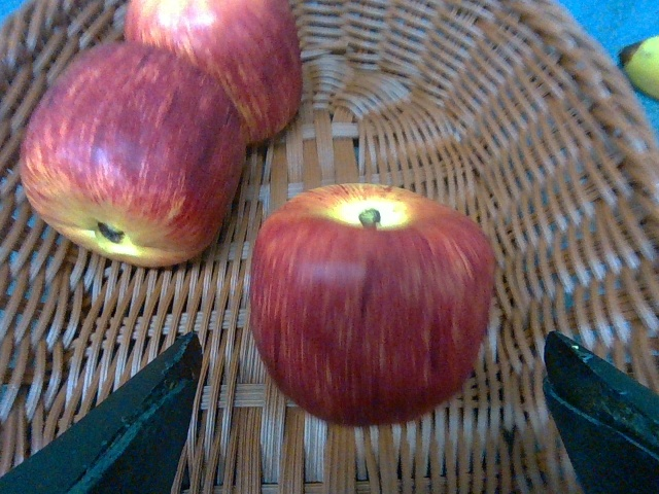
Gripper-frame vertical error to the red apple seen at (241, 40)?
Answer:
2.4 inches up
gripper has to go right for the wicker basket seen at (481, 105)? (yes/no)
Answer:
yes
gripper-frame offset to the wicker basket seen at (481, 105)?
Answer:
2.5 inches right, 1.3 inches up, 4.8 inches forward
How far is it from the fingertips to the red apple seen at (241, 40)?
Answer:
4.5 inches
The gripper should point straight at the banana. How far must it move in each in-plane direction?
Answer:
6.6 inches right, 2.0 inches up
